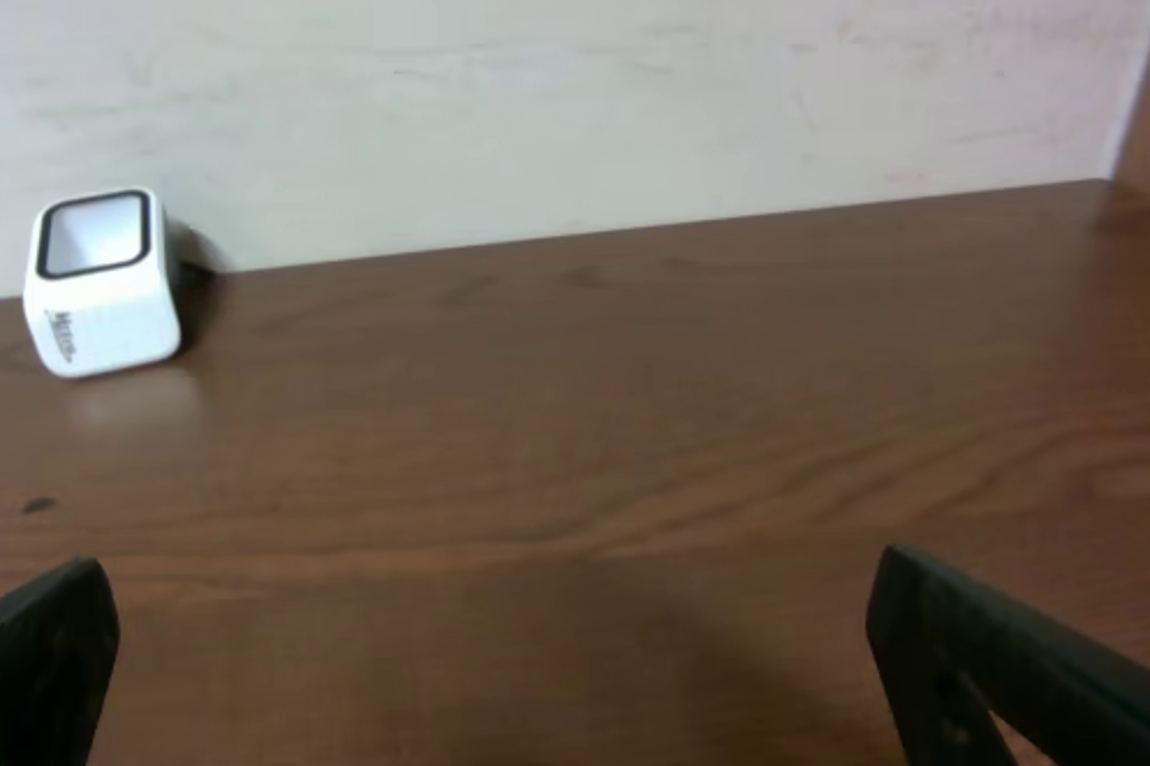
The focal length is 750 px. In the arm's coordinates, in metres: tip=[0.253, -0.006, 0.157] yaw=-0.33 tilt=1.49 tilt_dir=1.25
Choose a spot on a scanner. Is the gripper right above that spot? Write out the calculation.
Scanner: at (105, 281)
Going straight down, the gripper lands: below the image
Gap right in the image ≈ -0.246 m
Gap up in the image ≈ 0.362 m
Image right, in the arm's axes = (cos(yaw), sin(yaw)) = (cos(-0.33), sin(-0.33)) = (0.946, -0.324)
Image up, in the arm's axes = (-sin(yaw), cos(yaw)) = (0.324, 0.946)
Move = gap right × image right + gap up × image up = -0.246 × (0.946, -0.324) + 0.362 × (0.324, 0.946) = (-0.115, 0.422) m
Target = tip + move = (0.253, -0.006) + (-0.115, 0.422) = (0.138, 0.416) m
Length of the move = √((-0.115)² + 0.422²) = 0.437 m
Lined up (within 0.02 m)? 0.437 ≥ 0.02, so no
